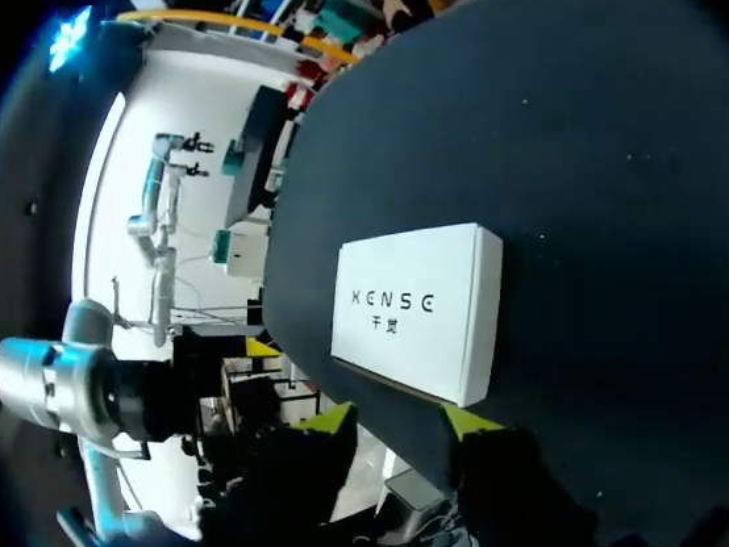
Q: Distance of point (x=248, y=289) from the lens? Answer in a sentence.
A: The depth of point (x=248, y=289) is 313.1 cm.
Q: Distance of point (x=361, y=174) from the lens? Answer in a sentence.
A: The depth of point (x=361, y=174) is 42.4 cm.
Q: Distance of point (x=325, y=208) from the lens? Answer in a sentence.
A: The depth of point (x=325, y=208) is 50.8 cm.
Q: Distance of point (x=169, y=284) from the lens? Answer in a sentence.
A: The depth of point (x=169, y=284) is 144.0 cm.
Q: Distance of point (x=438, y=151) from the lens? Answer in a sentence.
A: The depth of point (x=438, y=151) is 29.2 cm.
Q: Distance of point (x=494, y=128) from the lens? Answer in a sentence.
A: The depth of point (x=494, y=128) is 23.3 cm.
